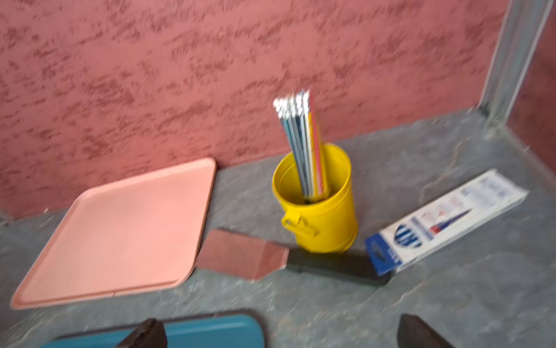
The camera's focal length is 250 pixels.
Operator: From the camera, how far is the spot at pixel (430, 20)? Use centimetres.
Robot: 38.0
Operator: Is the camera closer to the spot at pixel (296, 262) than to the spot at pixel (61, 45)?
Robot: Yes.
Operator: Pick the nearer of the spot at pixel (492, 91) and the spot at pixel (514, 241).
Robot: spot at pixel (514, 241)
